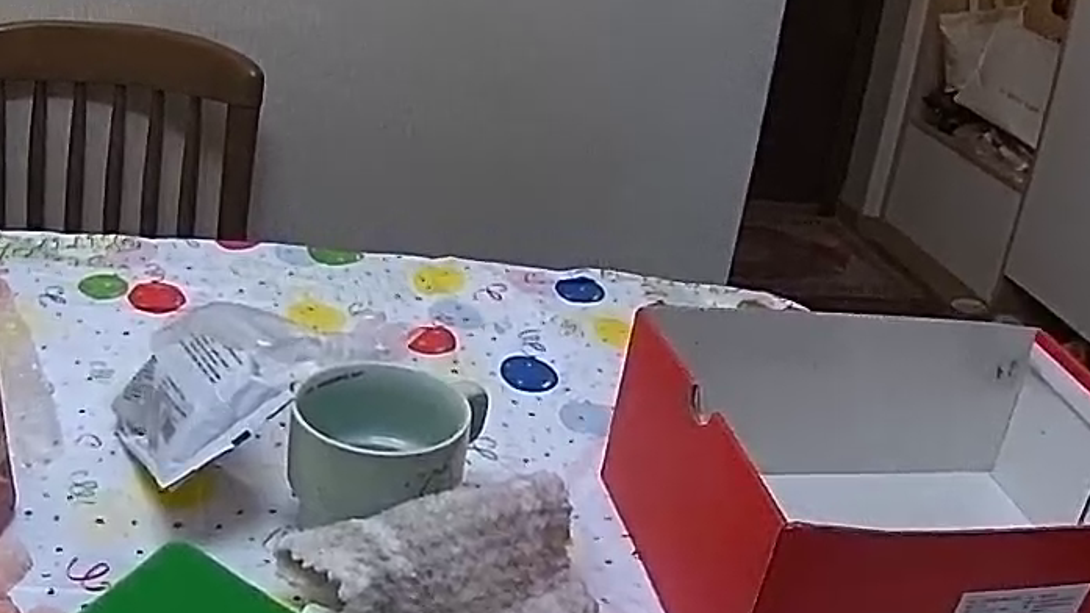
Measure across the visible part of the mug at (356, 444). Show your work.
True span ~ 8.4 cm
Edge pixels: (288, 444), (468, 444)
Apparent span = 468 - 288 = 180 px
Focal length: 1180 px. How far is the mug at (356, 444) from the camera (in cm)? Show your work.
Depth = focal length * true span / apparent span = 1180 * 8.4 / 180 = 55.1 cm
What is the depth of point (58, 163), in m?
1.48
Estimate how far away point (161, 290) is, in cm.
81.5
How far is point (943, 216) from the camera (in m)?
3.14
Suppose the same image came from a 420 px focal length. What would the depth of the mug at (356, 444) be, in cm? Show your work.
Depth = focal length * true span / apparent span = 420 * 8.4 / 180 = 19.6 cm
